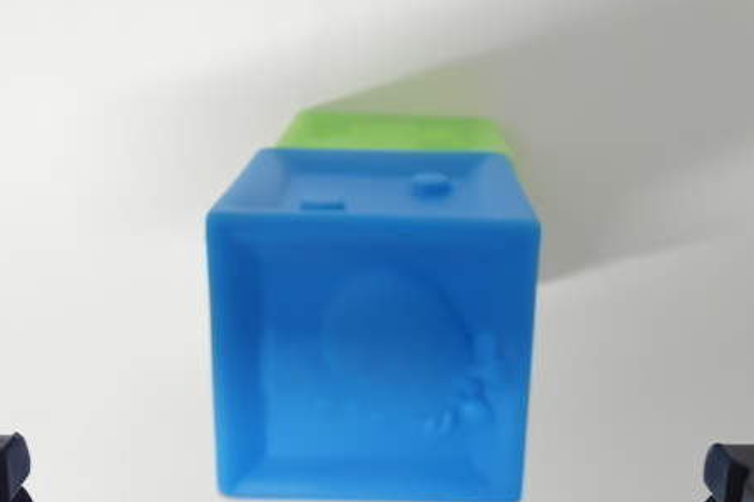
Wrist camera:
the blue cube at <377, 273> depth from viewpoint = 0.138 metres
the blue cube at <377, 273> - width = 0.053 metres
